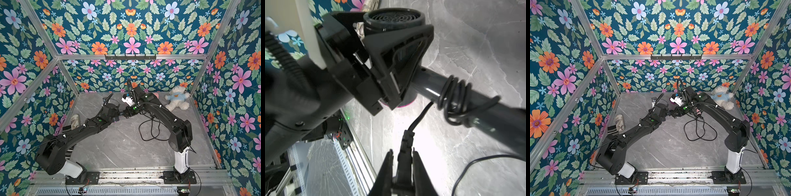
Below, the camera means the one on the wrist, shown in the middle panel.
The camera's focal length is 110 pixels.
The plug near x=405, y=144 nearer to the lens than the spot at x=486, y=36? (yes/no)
Yes.

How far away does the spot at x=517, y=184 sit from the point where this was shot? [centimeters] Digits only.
20

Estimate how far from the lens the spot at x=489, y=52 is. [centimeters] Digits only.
23

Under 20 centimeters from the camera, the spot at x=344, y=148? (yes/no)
No.

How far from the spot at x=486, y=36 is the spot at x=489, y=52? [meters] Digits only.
0.04

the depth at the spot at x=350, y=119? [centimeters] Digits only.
46

